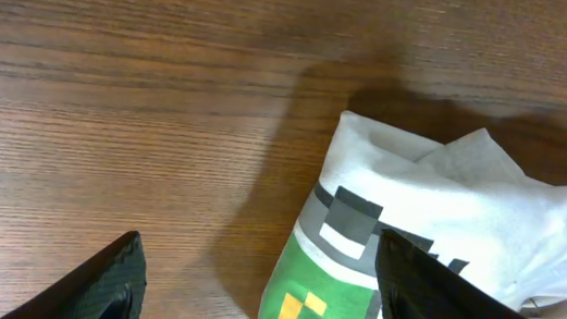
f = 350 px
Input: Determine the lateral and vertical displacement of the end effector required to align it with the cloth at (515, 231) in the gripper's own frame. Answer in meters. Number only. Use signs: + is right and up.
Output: [0.112, -0.039]
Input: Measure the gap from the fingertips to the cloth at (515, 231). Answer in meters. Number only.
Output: 0.128
